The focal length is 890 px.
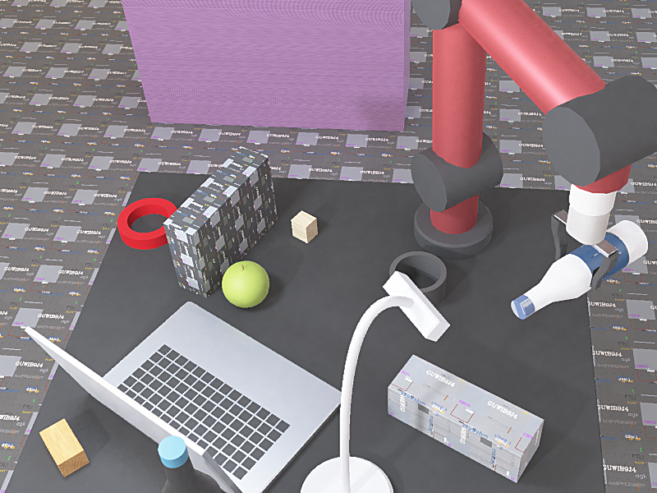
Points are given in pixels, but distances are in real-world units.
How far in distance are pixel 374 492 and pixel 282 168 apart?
1.806 m

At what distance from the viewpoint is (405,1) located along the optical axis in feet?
8.901

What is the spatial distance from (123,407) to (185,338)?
0.842ft

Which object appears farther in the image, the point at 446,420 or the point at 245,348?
the point at 245,348

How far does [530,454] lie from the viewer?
1.244 metres

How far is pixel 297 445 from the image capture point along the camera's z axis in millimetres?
1287

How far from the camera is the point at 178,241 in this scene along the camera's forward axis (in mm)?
1440

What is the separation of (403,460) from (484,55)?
1.981ft

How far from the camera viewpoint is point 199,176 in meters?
1.741

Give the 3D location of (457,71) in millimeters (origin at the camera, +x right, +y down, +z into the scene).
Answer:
(191, -259, 1311)

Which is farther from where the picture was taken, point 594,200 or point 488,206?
point 488,206

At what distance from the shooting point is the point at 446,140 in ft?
4.605

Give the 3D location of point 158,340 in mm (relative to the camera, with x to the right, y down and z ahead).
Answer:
(-275, 152, 1440)

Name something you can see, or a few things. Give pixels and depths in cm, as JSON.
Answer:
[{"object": "block", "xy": [304, 227], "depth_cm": 156.7}, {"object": "box", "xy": [222, 221], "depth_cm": 147.0}, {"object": "laptop", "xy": [213, 397], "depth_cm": 135.4}]

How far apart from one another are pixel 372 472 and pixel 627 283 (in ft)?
4.853

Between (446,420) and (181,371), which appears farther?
(181,371)

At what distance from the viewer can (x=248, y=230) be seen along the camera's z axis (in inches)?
61.33

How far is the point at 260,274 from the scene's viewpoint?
1461 millimetres
